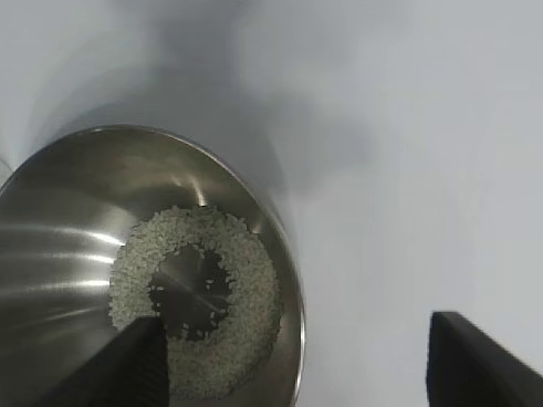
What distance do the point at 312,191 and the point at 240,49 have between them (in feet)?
0.372

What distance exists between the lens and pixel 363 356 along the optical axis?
0.357 m

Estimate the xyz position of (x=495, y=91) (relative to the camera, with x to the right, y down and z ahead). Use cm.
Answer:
(13.8, -6.9, 34.9)

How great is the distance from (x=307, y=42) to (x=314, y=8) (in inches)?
0.93

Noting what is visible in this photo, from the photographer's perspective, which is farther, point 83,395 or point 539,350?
point 539,350

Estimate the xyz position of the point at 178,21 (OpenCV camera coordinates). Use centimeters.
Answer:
(-6.7, -13.1, 41.3)

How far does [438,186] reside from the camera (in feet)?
1.160

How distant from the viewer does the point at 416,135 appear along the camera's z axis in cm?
36.0

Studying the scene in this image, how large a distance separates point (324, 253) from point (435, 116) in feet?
0.368

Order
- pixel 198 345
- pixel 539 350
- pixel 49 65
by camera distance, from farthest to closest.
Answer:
pixel 49 65
pixel 198 345
pixel 539 350

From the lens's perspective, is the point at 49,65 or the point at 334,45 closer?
the point at 334,45

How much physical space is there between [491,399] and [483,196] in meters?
0.277

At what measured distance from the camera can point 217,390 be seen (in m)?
0.368

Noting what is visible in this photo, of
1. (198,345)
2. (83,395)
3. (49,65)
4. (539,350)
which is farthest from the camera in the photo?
(49,65)

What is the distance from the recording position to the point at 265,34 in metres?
0.394

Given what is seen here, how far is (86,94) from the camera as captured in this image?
0.429 meters

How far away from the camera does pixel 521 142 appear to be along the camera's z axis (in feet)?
1.123

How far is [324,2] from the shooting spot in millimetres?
384

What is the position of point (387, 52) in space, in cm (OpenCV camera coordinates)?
(7.6, -9.8, 37.0)

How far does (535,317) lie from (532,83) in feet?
0.462

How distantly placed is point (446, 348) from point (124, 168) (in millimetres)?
297

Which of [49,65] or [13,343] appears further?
[49,65]

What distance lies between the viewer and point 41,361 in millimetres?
354
